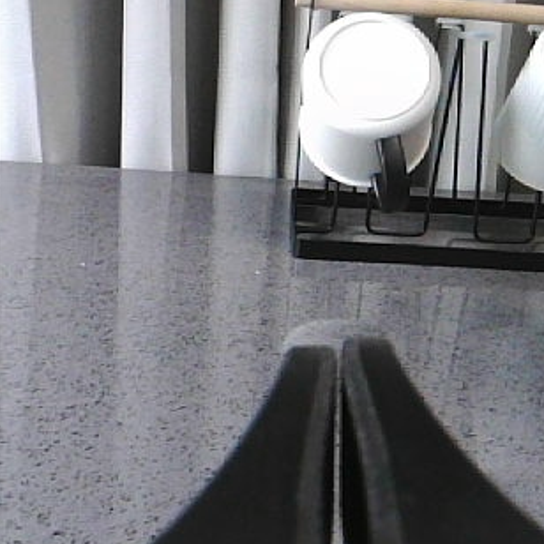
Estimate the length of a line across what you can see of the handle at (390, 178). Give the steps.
True span ≈ 4.4 cm
Edge pixels: (380, 140), (398, 209)
Span in pixels = sqrt((398 - 380)^2 + (209 - 140)^2) = 71 px
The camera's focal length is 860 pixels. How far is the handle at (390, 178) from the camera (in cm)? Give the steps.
Distance = focal length * true span / span in pixels = 860 * 4.4 / 71 = 53.3 cm
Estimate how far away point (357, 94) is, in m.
0.522
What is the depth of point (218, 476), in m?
0.081
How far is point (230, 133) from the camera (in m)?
0.772
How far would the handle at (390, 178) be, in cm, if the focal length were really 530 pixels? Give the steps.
Distance = focal length * true span / span in pixels = 530 * 4.4 / 71 = 32.8 cm
